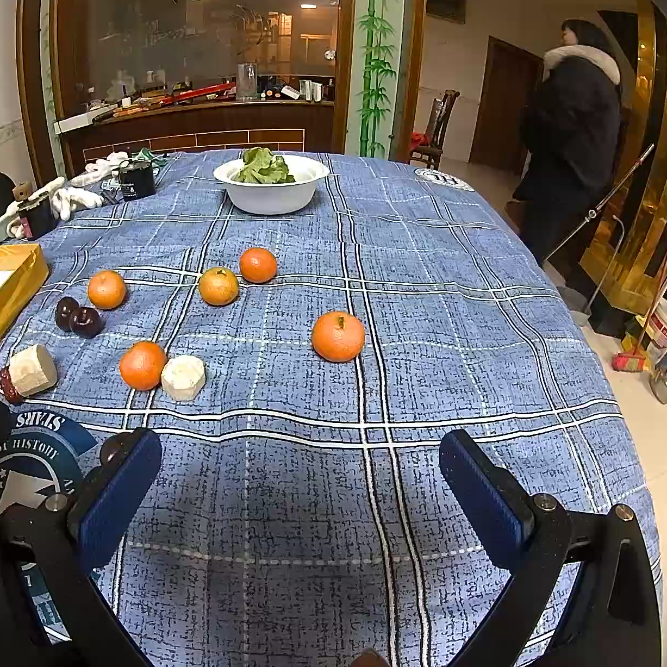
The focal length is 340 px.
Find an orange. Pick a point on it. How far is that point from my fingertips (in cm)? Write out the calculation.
Where the fingertips would meet: at (301, 427), depth ≈ 12.9 cm
Orange: at (339, 334), depth ≈ 21.9 cm
Forward = object depth - fingertip depth = 21.9 - 12.9 = 9.0 cm
Right of the fingertips ≈ 2.5 cm
Down from the fingertips ≈ -3.7 cm
Total distance = √(forward² + right² + down²) = √(9.0² + 2.5² + (-3.7)²) = 10.0 cm
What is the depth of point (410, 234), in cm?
38.0
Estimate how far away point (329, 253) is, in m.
0.340
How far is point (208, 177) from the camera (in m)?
0.504
